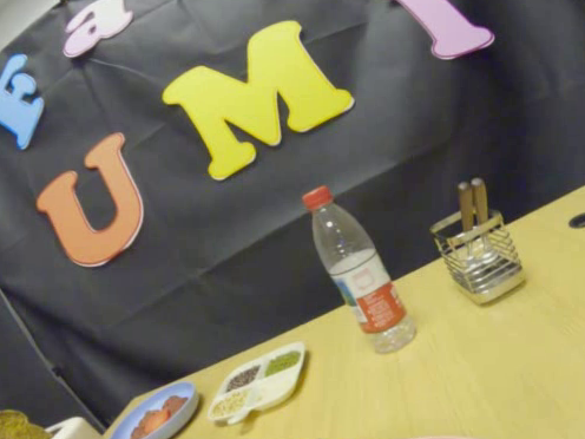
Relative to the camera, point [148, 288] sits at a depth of 83.2 centimetres.
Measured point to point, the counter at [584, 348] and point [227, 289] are 70.2 centimetres apart.
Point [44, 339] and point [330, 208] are 92.2 centimetres apart.
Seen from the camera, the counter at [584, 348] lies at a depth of 22.8 centimetres.
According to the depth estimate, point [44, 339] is 83.5 centimetres from the camera.
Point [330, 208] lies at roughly 42.4 centimetres from the camera.
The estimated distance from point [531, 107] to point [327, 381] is 75.2 centimetres.
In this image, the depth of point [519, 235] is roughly 55.6 centimetres.
